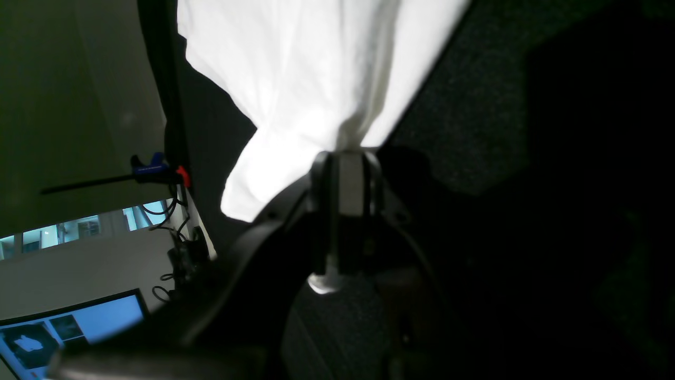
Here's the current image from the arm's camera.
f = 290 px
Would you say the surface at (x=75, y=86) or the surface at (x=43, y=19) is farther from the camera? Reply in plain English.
That would be the surface at (x=75, y=86).

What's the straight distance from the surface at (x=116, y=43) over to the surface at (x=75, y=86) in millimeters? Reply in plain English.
Around 116 mm, point to point.

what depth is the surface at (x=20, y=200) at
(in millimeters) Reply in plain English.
The depth is 583 mm.

